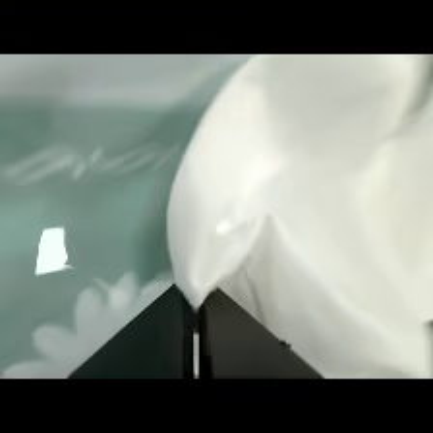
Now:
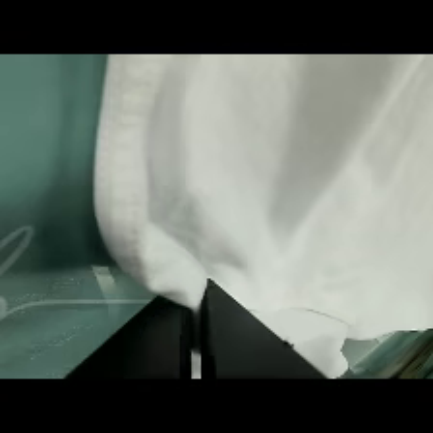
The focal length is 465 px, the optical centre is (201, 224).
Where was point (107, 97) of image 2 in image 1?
out of view
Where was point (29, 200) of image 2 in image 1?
out of view
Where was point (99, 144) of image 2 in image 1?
out of view
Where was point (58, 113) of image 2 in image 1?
out of view
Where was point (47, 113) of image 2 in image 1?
out of view
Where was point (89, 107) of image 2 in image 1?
out of view
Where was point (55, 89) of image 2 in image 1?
out of view
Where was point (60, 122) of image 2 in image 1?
out of view
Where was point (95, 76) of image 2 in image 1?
out of view
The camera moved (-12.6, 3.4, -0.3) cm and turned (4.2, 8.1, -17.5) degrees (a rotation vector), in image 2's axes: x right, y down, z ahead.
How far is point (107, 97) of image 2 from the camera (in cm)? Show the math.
Same point in image 1: out of view, so can't triangulate
Depth by eye ≈ 11.6 cm
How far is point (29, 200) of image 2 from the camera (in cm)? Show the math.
Same point in image 1: out of view, so can't triangulate
Depth by eye ≈ 12.0 cm
